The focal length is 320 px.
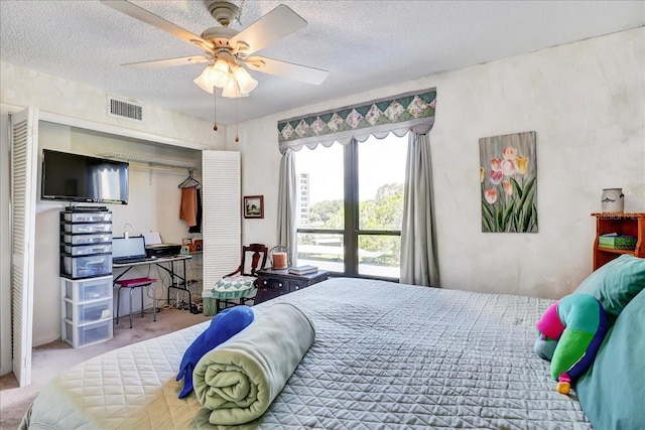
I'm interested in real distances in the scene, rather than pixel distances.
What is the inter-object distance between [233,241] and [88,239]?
5.12 ft

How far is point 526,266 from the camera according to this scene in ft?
8.64

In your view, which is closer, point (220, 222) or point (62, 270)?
point (62, 270)

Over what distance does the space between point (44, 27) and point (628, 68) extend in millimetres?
4046

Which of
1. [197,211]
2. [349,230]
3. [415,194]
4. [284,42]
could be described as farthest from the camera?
[197,211]

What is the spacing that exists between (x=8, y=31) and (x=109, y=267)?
2122 millimetres

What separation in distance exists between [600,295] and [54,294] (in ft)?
14.3

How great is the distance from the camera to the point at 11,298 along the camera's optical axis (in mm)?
2717

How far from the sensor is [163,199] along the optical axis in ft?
14.7

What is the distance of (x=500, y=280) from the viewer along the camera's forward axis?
274 cm

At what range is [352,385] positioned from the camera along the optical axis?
3.58 ft

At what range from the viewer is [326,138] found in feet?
12.0

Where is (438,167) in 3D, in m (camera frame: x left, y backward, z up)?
(-1.09, -3.01, 0.44)

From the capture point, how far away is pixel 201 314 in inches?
159

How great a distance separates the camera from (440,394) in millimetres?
1025

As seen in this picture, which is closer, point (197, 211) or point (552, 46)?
point (552, 46)

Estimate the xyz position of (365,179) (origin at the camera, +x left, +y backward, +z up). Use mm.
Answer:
(-469, -3520, 386)

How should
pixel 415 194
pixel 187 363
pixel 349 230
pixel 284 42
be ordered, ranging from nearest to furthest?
pixel 187 363 → pixel 284 42 → pixel 415 194 → pixel 349 230

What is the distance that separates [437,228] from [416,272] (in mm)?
461

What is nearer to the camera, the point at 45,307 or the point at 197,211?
the point at 45,307

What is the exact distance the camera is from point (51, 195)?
3006 millimetres

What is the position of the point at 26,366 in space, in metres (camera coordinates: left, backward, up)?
(2.23, -2.42, -1.14)

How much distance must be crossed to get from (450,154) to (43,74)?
12.3 feet
